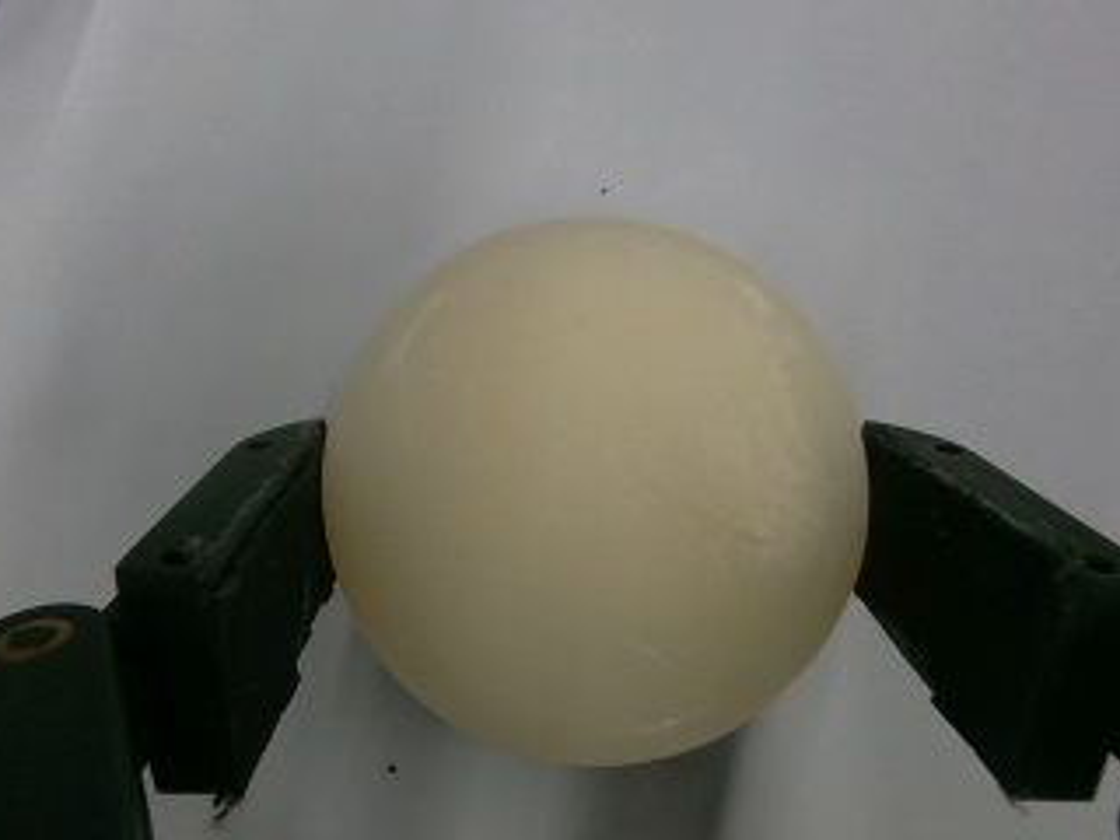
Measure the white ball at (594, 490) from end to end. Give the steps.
True span ≈ 5.6 cm
Edges: (405, 301), (786, 683)
Span in pixels = √((786 - 405)² + (683 - 301)²) = 540 px
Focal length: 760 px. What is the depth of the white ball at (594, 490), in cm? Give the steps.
Distance = focal length · true span / span in pixels = 760 · 5.6 / 540 = 7.9 cm
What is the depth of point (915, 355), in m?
0.121
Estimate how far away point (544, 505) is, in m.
0.076
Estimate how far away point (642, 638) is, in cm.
7.5
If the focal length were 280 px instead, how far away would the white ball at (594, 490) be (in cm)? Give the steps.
Distance = focal length · true span / span in pixels = 280 · 5.6 / 540 = 2.9 cm
